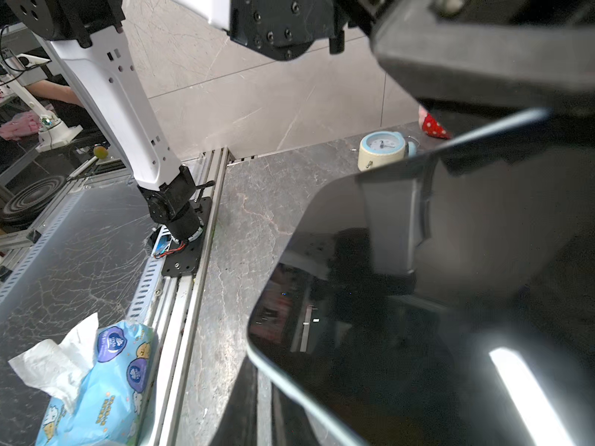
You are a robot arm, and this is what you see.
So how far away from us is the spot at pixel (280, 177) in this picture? That's 58.8 cm.
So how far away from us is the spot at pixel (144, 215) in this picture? That's 57.3 cm.
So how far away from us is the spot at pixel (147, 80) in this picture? That's 58.4 cm.
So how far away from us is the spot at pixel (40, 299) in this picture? That's 44.6 cm.
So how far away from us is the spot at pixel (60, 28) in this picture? That's 21.7 cm.
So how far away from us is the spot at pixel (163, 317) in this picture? That's 39.0 cm.
